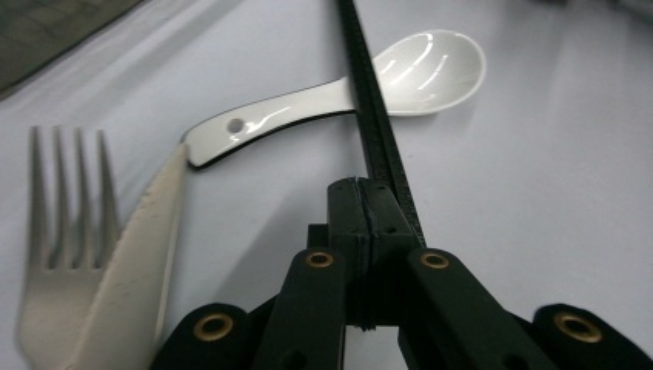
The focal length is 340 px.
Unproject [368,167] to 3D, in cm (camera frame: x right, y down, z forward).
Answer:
(1.4, -0.6, 11.2)

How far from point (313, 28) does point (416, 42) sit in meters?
0.052

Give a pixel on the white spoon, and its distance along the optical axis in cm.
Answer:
(339, 96), 13.6 cm

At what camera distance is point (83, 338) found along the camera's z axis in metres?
0.088

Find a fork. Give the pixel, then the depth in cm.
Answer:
(54, 255), 9.9 cm

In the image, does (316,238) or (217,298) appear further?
(217,298)

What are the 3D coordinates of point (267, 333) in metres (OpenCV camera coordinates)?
(-0.009, 0.023, 0.052)

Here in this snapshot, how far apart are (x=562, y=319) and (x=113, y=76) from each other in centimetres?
16.0

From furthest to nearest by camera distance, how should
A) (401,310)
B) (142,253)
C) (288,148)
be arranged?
1. (288,148)
2. (142,253)
3. (401,310)

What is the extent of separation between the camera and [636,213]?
16.4 centimetres

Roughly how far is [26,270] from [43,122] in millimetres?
54

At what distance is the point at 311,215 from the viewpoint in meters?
0.125

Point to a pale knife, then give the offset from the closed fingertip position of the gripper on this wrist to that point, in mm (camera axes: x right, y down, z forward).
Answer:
[142,255], offset (-65, 14, -14)

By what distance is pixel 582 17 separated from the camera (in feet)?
0.771

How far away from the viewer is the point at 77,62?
0.429 feet

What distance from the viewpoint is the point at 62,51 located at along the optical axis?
127mm

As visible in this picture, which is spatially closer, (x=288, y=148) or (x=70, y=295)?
(x=70, y=295)

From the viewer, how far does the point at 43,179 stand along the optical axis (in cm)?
10.9

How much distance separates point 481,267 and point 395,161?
6.1 cm

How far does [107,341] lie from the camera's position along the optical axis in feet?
0.290
